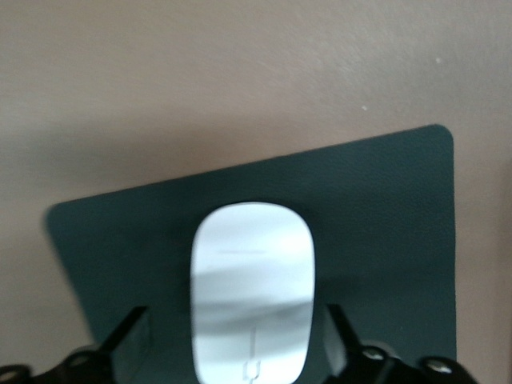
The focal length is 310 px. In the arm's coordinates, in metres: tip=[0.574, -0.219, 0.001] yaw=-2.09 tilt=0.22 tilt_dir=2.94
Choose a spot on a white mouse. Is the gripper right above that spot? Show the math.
White mouse: pixel (251, 288)
Where the gripper would land: (239, 312)
Gap right in the picture ~ 0.006 m
Gap up in the picture ~ 0.021 m
Picture right, in the arm's axes = (cos(yaw), sin(yaw)) = (cos(-2.09), sin(-2.09)) = (-0.496, -0.868)
Picture up, in the arm's axes = (-sin(yaw), cos(yaw)) = (0.868, -0.496)
Move = gap right * picture right + gap up * picture up = 0.006 * (-0.496, -0.868) + 0.021 * (0.868, -0.496) = (0.015, -0.016) m
Target = tip + move = (0.574, -0.219) + (0.015, -0.016) = (0.589, -0.235) m
Length of the move = sqrt(0.015**2 + (-0.016)**2) = 0.022 m
Lined up (within 0.02 m)? 0.022 >= 0.02, so no
